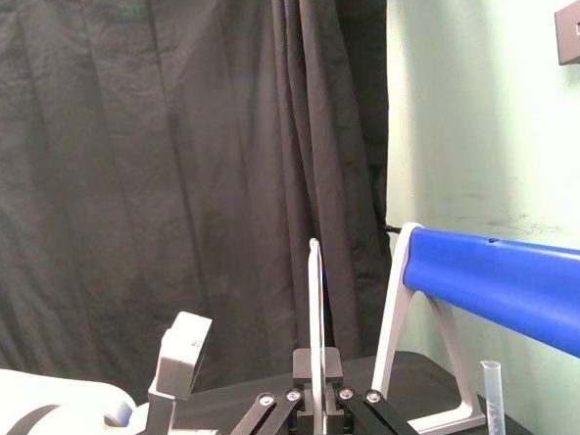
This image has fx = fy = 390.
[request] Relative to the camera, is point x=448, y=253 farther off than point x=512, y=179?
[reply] nope
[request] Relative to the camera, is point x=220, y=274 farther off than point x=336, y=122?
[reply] yep
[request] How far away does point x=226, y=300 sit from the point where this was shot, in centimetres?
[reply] 114.8 centimetres
